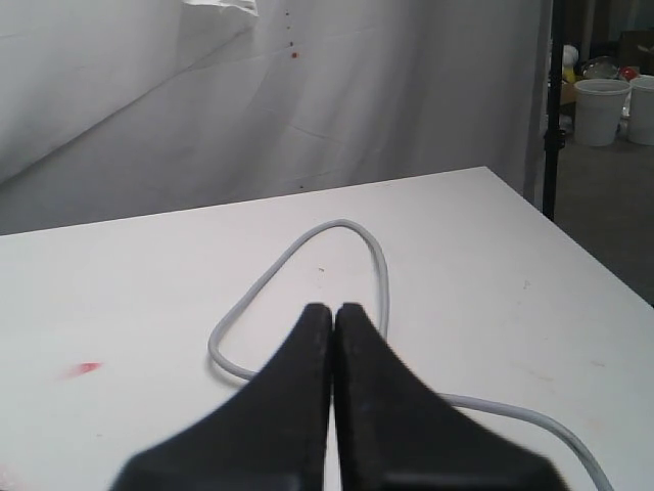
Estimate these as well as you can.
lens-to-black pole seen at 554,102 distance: 37.7 in
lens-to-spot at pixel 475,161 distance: 41.1 in
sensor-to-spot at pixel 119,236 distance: 24.0 in
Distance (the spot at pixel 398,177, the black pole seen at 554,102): 12.6 in
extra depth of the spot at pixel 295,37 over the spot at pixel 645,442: 21.7 in
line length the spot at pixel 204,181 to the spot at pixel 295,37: 12.1 in
